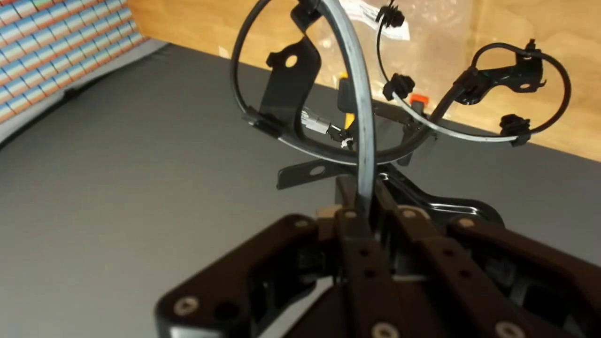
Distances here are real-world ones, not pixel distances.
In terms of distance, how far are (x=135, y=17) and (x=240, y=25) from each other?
0.345 metres

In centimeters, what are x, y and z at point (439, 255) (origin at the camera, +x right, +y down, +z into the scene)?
(3.8, 2.4, 9.6)

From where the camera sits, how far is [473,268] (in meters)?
0.091

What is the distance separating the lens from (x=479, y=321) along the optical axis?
0.071 meters

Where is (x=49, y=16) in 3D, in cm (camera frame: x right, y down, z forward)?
(-54.9, -33.7, 75.2)

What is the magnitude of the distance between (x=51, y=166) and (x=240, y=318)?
0.876 meters

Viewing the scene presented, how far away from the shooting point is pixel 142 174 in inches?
30.00

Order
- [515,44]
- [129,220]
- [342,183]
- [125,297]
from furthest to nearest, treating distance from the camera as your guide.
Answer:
[129,220] > [125,297] > [515,44] > [342,183]

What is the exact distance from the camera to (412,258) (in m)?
0.106

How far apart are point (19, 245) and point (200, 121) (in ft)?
1.445

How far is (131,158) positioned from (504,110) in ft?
2.447

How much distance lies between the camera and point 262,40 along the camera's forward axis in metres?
0.674

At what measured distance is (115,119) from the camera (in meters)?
0.845

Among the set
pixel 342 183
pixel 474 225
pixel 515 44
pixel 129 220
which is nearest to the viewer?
pixel 474 225

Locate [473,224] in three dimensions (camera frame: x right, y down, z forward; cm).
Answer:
(5.9, 1.9, 11.9)

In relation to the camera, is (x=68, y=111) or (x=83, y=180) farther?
(x=68, y=111)

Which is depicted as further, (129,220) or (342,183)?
(129,220)

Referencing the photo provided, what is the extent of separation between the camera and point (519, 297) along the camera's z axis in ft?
0.341

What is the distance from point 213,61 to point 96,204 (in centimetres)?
48.4

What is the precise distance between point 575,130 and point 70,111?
1.039 meters

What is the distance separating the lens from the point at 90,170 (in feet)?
2.514

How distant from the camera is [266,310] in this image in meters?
0.102

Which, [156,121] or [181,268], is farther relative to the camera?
[156,121]
